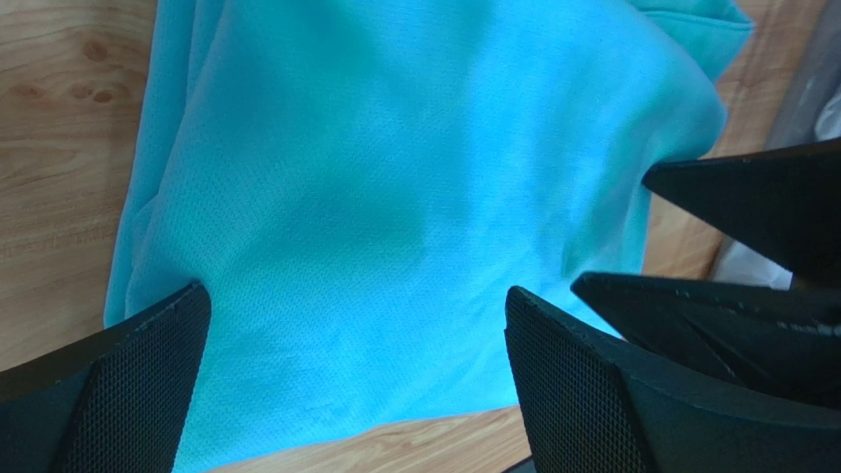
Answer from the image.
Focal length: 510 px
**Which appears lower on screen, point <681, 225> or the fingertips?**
The fingertips are lower in the photo.

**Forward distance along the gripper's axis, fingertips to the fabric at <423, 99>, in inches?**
Roughly 2.0 inches.

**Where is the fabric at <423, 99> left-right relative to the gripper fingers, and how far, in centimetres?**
2.0 centimetres right, approximately.

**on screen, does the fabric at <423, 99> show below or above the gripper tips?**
The fabric at <423, 99> appears above the gripper tips in the camera image.

